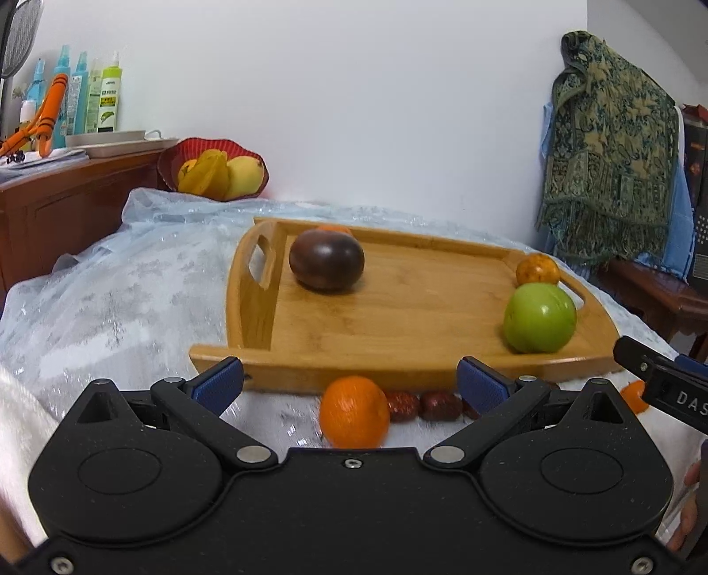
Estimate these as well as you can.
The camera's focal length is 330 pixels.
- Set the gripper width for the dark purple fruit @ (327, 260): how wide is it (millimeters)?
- About 62 millimeters, judging by the image.
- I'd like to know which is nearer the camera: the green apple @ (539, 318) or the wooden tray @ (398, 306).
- The nearer one is the green apple.
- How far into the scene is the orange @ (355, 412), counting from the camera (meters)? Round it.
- 0.14 meters or so.
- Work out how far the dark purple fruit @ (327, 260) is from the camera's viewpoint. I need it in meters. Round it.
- Depth: 0.26 meters.
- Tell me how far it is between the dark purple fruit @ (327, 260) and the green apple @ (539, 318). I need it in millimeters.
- Roughly 164 millimeters.
